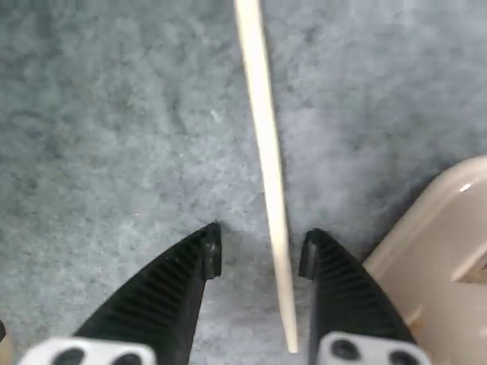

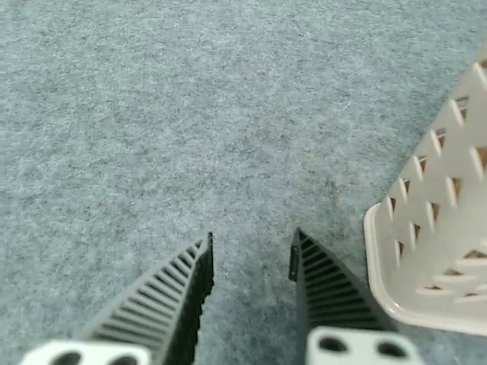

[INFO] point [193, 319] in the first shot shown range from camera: 10.4 cm
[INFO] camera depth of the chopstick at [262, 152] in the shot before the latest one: 11.8 cm
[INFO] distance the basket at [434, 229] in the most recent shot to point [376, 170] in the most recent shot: 9.2 cm
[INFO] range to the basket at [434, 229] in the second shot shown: 12.1 cm
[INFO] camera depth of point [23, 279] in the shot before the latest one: 16.1 cm
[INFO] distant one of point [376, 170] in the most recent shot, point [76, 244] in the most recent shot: point [376, 170] in the most recent shot
